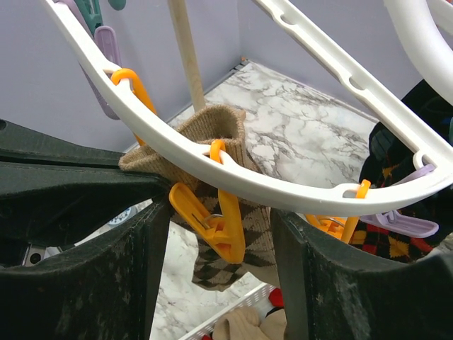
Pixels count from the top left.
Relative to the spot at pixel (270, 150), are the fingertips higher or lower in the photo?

Lower.

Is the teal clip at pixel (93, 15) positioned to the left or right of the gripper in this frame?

left

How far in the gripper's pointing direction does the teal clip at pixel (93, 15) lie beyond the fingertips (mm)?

141

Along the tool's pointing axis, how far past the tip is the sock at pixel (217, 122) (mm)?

26

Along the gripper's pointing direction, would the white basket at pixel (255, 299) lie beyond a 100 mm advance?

No.

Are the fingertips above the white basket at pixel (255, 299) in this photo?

Yes.

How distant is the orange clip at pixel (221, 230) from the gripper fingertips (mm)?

14

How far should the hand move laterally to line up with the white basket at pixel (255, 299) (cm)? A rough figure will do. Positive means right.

5

